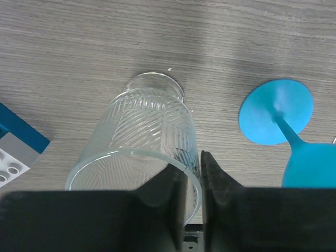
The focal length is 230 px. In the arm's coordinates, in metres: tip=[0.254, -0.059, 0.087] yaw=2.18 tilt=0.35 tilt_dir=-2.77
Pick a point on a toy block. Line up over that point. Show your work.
Toy block: pixel (0, 142)
Where the gripper would land: (191, 154)
Offset right in the image ≈ -0.153 m
Offset up in the image ≈ -0.011 m, after correcting for the viewing angle (in raw pixels, the point is above the landing spot)
Image right, in the arm's axes = (cos(yaw), sin(yaw)) = (cos(2.18), sin(2.18)) = (-0.572, 0.820)
Image up, in the arm's axes = (-sin(yaw), cos(yaw)) = (-0.820, -0.572)
Move = offset right · image right + offset up · image up = -0.153 · (-0.572, 0.820) + (-0.011) · (-0.820, -0.572) = (0.097, -0.119) m
Target = tip + move = (0.254, -0.059) + (0.097, -0.119) = (0.351, -0.178) m
Distance to move = √(0.097² + (-0.119)²) = 0.154 m
Already lined up (within 0.02 m)? 0.154 ≥ 0.02, so no
